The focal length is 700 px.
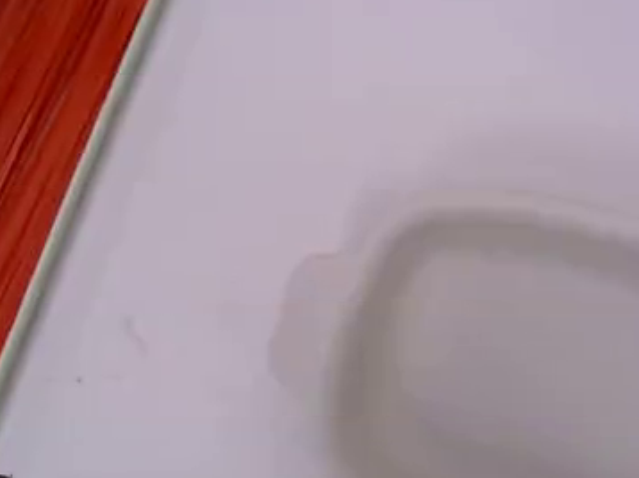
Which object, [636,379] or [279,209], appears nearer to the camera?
[636,379]

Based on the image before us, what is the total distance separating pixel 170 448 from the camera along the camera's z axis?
0.323 meters

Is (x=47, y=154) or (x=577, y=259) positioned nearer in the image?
(x=577, y=259)

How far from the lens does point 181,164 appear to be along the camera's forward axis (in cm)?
34.9

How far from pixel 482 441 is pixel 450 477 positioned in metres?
0.021

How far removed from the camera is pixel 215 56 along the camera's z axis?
1.176ft

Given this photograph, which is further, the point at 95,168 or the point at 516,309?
the point at 95,168

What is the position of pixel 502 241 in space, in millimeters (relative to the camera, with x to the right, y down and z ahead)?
(81, 1, 306)

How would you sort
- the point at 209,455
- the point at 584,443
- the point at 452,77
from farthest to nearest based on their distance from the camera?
the point at 452,77
the point at 209,455
the point at 584,443

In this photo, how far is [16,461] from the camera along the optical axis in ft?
1.082

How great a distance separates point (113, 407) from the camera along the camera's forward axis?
330mm

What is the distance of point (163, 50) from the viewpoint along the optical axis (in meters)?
0.362

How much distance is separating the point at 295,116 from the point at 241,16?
0.202ft

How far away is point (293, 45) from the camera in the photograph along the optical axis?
1.164 feet

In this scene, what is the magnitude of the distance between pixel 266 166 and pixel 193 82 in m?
0.059

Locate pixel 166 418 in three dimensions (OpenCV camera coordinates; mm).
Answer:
(-70, 83, 326)

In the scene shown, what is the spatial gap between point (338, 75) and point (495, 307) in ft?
0.449

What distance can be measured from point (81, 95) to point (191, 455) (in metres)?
0.184

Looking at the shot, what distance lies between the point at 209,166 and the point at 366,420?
14.3cm

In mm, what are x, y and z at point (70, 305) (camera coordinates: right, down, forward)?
(-119, 32, 342)

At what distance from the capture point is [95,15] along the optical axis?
1.188 ft

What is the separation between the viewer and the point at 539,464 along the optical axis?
299 mm

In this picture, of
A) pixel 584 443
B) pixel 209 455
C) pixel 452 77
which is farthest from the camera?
pixel 452 77
